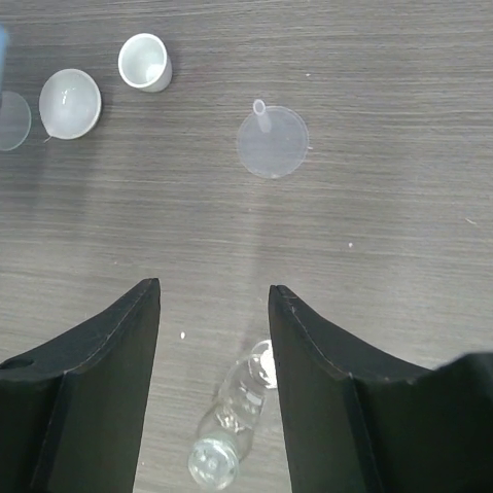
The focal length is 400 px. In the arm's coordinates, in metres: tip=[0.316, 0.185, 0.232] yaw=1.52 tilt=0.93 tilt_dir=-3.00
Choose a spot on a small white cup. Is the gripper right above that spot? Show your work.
Small white cup: at (143, 61)
Going straight down, the gripper lands at: (275, 273)
Error right in the picture ≈ -0.115 m
Error up in the picture ≈ 0.188 m
Picture right, in the arm's axes = (cos(yaw), sin(yaw)) = (cos(1.52), sin(1.52)) = (0.051, 0.999)
Picture up, in the arm's axes = (-sin(yaw), cos(yaw)) = (-0.999, 0.051)
Move = error right × picture right + error up × picture up = -0.115 × (0.051, 0.999) + 0.188 × (-0.999, 0.051) = (-0.194, -0.105) m
Target = tip + move = (0.316, 0.185) + (-0.194, -0.105) = (0.122, 0.080) m
Distance to move = √((-0.194)² + (-0.105)²) = 0.221 m
Lined up (within 0.02 m)? 0.221 ≥ 0.02, so no
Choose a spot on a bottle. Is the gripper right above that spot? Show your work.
Bottle: at (225, 429)
Going straight down, the gripper lands at: (275, 273)
Error right in the picture ≈ -0.030 m
Error up in the picture ≈ -0.118 m
Picture right, in the arm's axes = (cos(yaw), sin(yaw)) = (cos(1.52), sin(1.52)) = (0.051, 0.999)
Picture up, in the arm's axes = (-sin(yaw), cos(yaw)) = (-0.999, 0.051)
Move = error right × picture right + error up × picture up = -0.030 × (0.051, 0.999) + (-0.118) × (-0.999, 0.051) = (0.116, -0.036) m
Target = tip + move = (0.316, 0.185) + (0.116, -0.036) = (0.432, 0.149) m
Distance to move = √(0.116² + (-0.036)²) = 0.121 m
Lined up (within 0.02 m)? 0.121 ≥ 0.02, so no
